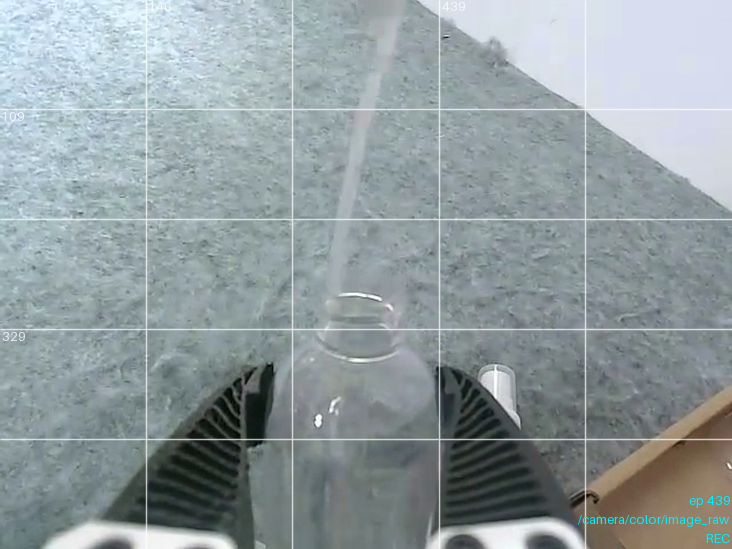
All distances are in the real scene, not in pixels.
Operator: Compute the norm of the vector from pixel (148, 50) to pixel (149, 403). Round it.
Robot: 25 centimetres.
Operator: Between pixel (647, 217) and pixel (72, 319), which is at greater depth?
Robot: Pixel (647, 217).
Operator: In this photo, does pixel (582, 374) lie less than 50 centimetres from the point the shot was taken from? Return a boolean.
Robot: True
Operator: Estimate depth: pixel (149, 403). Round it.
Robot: 20 centimetres.
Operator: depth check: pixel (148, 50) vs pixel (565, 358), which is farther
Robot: Pixel (148, 50).
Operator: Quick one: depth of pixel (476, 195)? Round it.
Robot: 30 centimetres.
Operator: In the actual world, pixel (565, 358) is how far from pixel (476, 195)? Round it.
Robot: 11 centimetres.
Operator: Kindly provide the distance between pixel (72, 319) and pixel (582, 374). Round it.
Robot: 23 centimetres.
